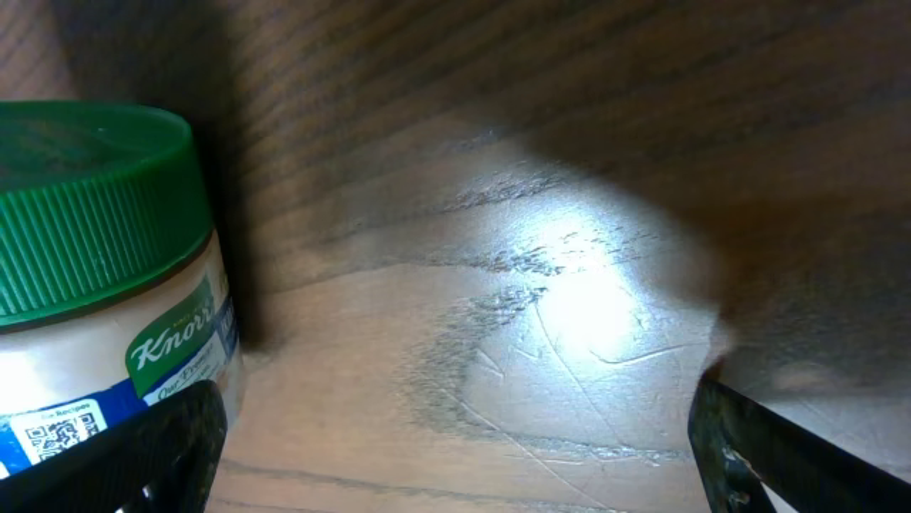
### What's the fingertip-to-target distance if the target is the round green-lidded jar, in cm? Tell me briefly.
About 6.6 centimetres straight-line.

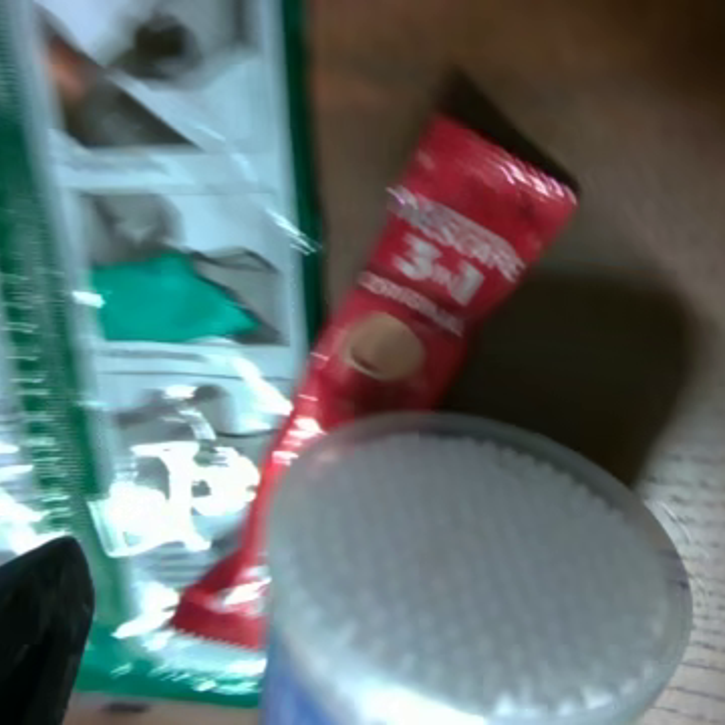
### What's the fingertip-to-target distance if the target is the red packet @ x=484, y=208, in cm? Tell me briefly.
About 7.9 centimetres straight-line.

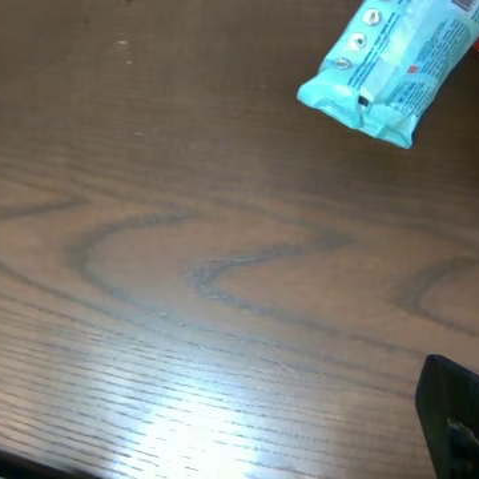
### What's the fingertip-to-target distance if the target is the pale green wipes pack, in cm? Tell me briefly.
About 28.1 centimetres straight-line.

